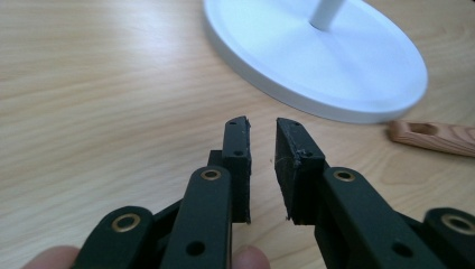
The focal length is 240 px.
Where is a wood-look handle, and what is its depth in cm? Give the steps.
Position in the image: (449, 138)
Opposite edges: (430, 149), (433, 123)
Span in pixels = sqrt((433 - 430)**2 + (149 - 123)**2) = 26 px
Real span ~ 1.8 cm
Depth = focal length * real span / span in pixels = 240 * 1.8 / 26 = 16.6 cm
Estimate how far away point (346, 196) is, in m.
0.063
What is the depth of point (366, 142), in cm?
16.3
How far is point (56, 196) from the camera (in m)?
0.101
